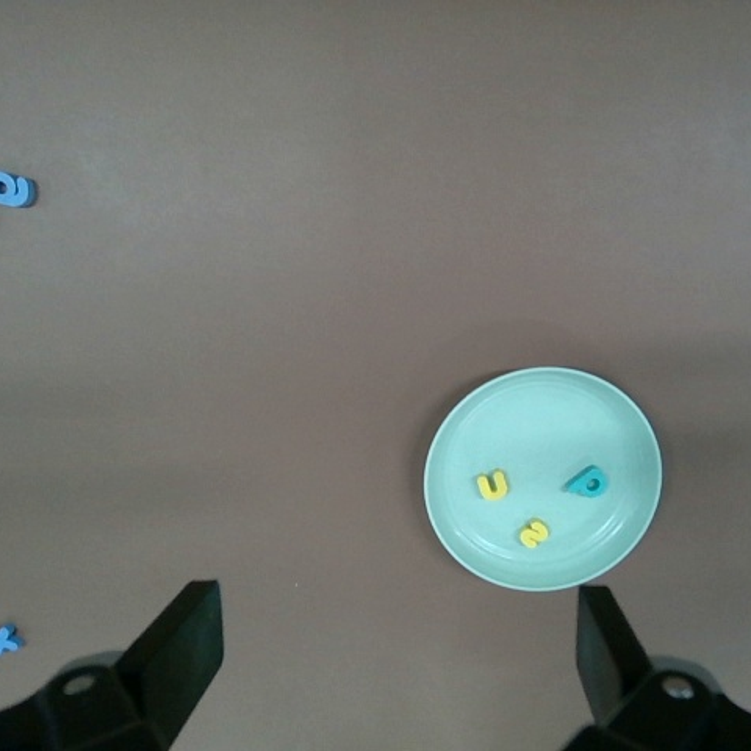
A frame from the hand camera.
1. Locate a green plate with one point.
column 543, row 423
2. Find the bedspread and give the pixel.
bedspread not visible
